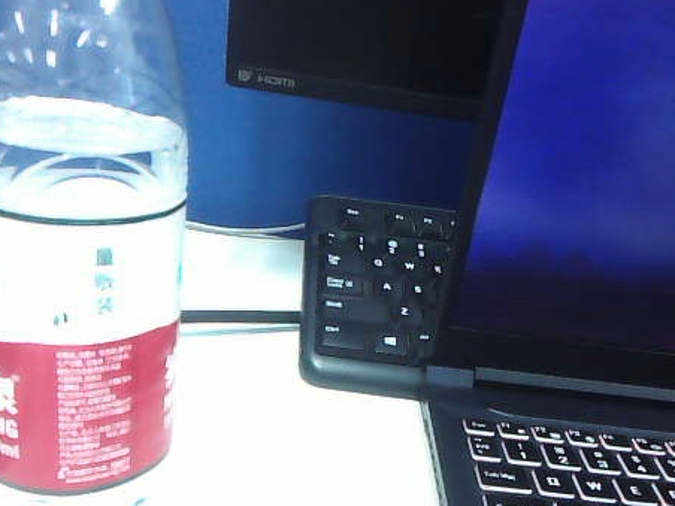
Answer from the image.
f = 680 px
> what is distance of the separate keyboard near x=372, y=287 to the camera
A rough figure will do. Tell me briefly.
Along the camera's viewing axis, the separate keyboard near x=372, y=287 is 39 cm out.
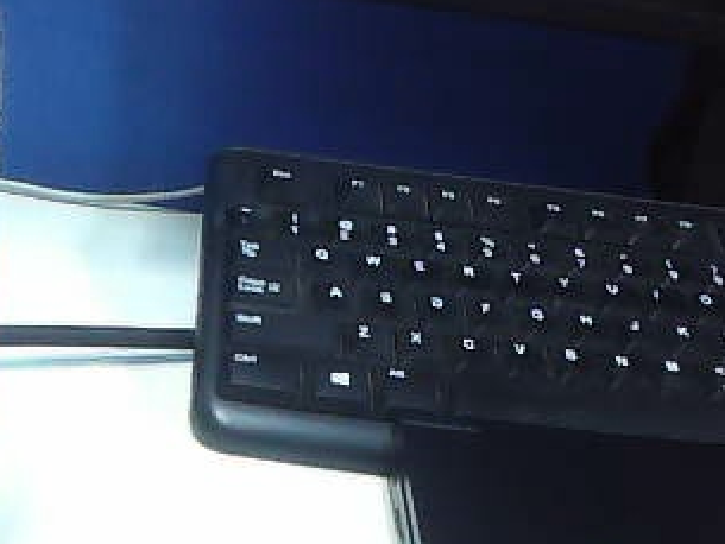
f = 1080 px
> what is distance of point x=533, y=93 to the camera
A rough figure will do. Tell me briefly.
Along the camera's viewing axis, point x=533, y=93 is 55 cm out.
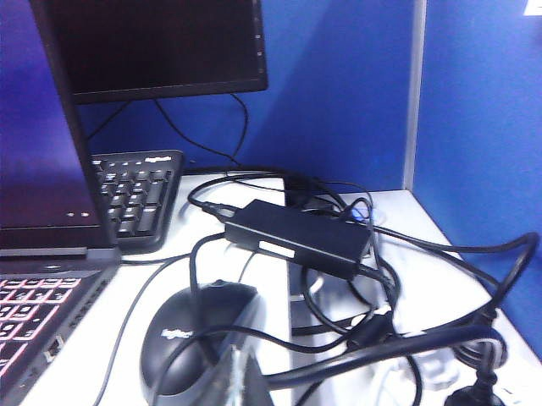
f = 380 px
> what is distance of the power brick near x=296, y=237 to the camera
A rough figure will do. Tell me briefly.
Along the camera's viewing axis, the power brick near x=296, y=237 is 35 cm out.
